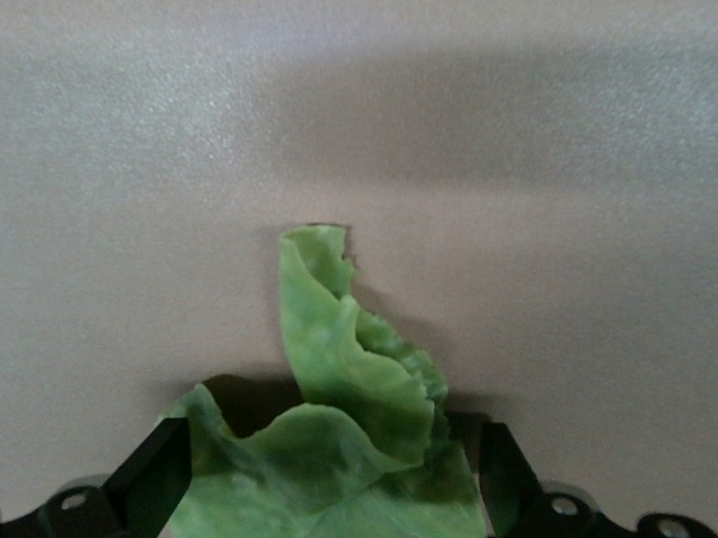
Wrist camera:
Input: Check whether pixel (88, 475) lies at a greater depth than the lettuce at (337, 420).
Output: Yes
Input: Could you work out the distance between the lettuce at (337, 420) and pixel (548, 223)? [cm] Roughly is fine.
Output: 7 centimetres
Input: i need the depth for pixel (586, 135)
[cm] Roughly is fine.
Output: 12 centimetres
Input: Distance of pixel (280, 216) from the lens? [cm] Roughly is fine.
Output: 13 centimetres
Input: For this image, is pixel (456, 54) less than 20 centimetres away from the camera?
Output: Yes
